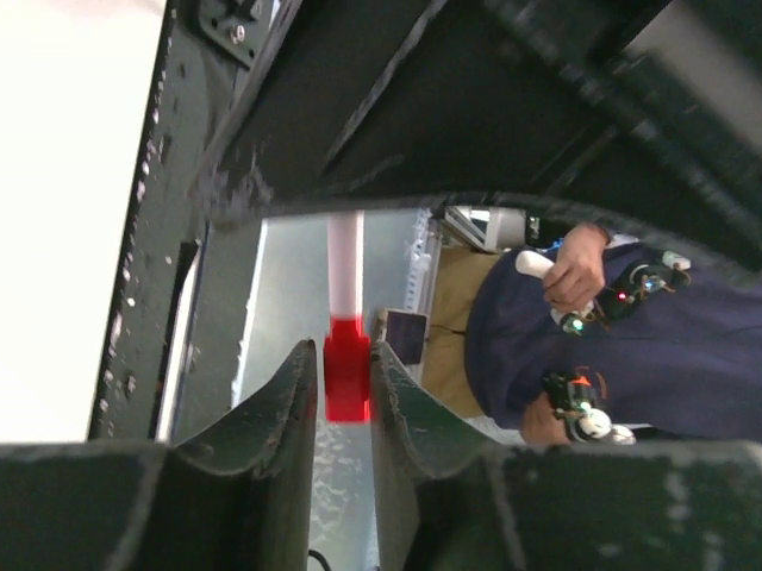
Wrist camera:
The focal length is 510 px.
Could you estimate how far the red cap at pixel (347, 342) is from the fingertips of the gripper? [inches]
~0.5 in.

